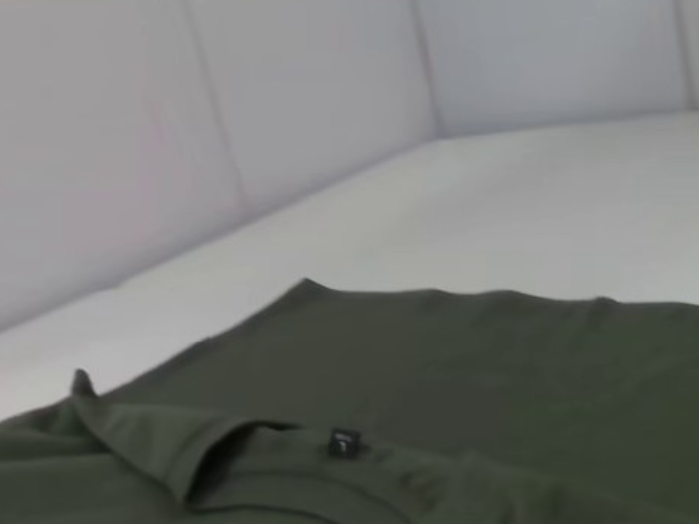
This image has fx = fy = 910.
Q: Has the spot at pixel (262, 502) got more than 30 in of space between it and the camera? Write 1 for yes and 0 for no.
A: 0
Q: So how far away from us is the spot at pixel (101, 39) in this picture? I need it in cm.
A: 98 cm
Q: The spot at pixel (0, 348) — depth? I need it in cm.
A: 84 cm
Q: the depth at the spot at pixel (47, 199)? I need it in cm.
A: 95 cm
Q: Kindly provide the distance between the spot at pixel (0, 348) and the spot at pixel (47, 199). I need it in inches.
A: 7 in
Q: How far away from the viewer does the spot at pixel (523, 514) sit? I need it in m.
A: 0.38 m
